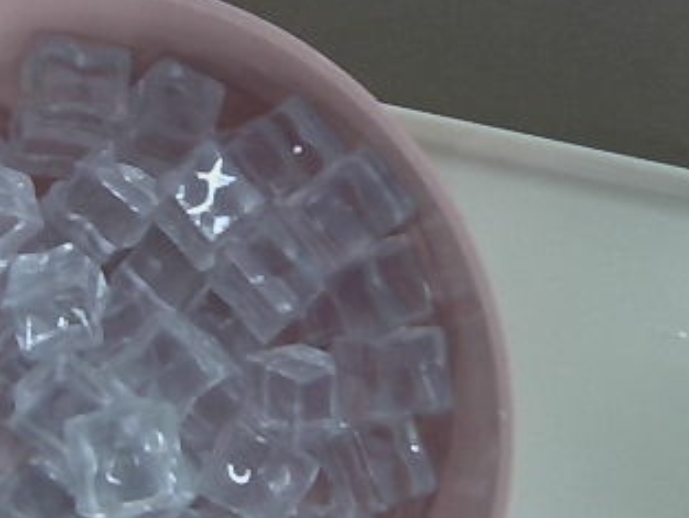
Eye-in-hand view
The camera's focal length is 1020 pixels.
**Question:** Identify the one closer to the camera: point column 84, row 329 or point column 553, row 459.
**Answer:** Point column 84, row 329

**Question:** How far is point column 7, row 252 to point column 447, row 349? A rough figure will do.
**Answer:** About 114 millimetres

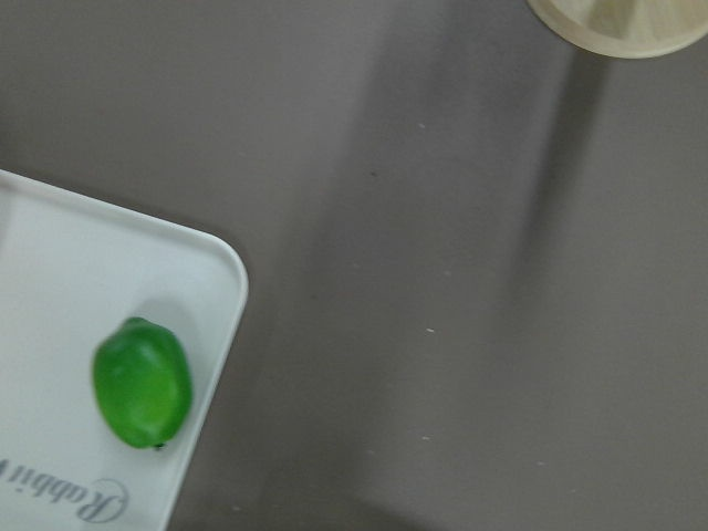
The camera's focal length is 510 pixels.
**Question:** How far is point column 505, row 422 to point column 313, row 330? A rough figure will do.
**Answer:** About 128 millimetres

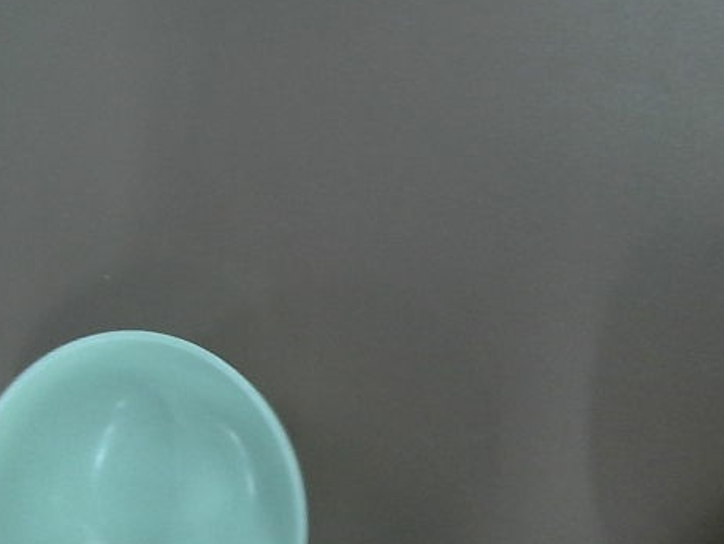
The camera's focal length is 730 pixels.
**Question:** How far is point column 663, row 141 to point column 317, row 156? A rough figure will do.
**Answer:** About 142 millimetres

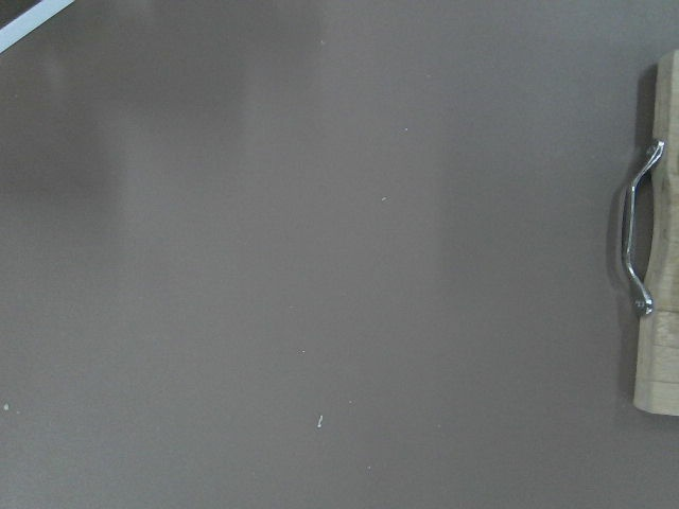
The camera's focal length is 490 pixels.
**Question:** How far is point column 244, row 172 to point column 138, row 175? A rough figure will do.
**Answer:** About 61 millimetres

